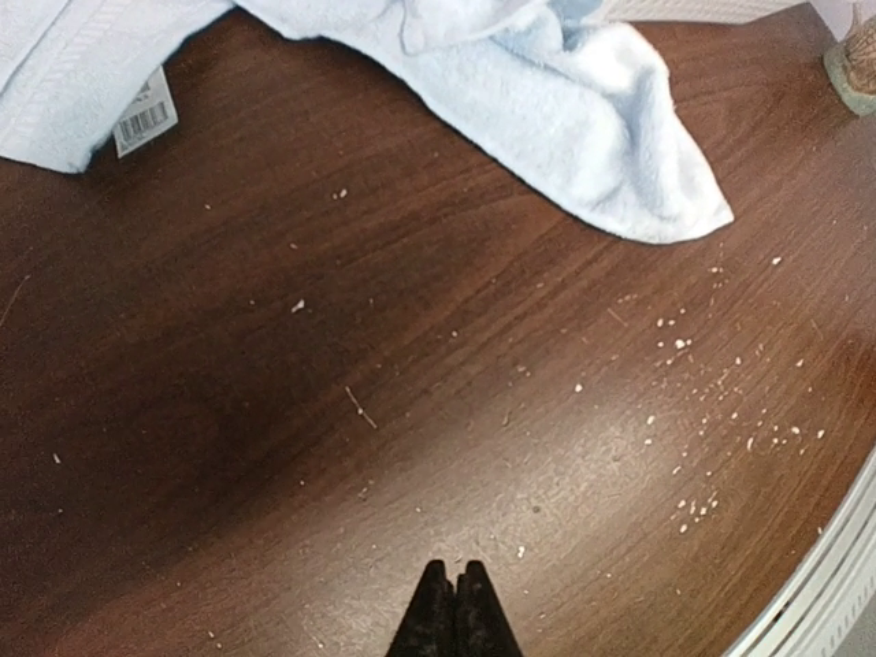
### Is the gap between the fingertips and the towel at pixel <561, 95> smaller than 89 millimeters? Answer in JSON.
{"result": false}

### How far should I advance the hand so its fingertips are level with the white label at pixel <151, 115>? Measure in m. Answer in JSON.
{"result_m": 0.116}

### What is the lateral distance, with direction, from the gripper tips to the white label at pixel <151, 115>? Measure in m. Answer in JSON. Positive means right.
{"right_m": -0.131}

